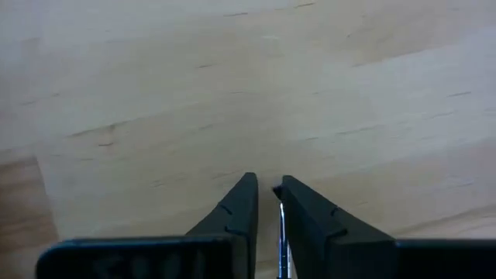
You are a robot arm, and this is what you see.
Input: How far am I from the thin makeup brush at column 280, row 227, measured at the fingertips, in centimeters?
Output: 1.8 cm
